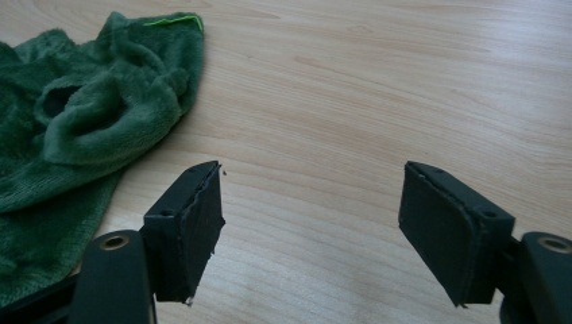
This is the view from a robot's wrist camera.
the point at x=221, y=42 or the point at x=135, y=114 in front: point at x=135, y=114
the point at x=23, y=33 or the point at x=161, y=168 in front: point at x=161, y=168
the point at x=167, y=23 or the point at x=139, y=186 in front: point at x=139, y=186
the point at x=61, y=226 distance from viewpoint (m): 0.146
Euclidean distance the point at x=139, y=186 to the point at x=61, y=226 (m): 0.040
